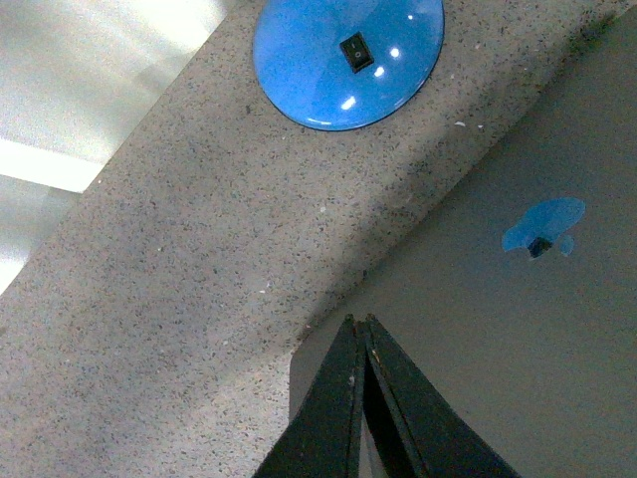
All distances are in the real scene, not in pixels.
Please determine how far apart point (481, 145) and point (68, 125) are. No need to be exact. 0.31 metres
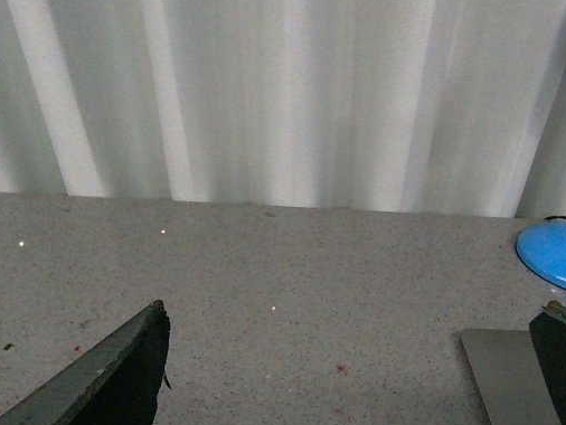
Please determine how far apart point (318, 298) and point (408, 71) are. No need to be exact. 0.29 metres
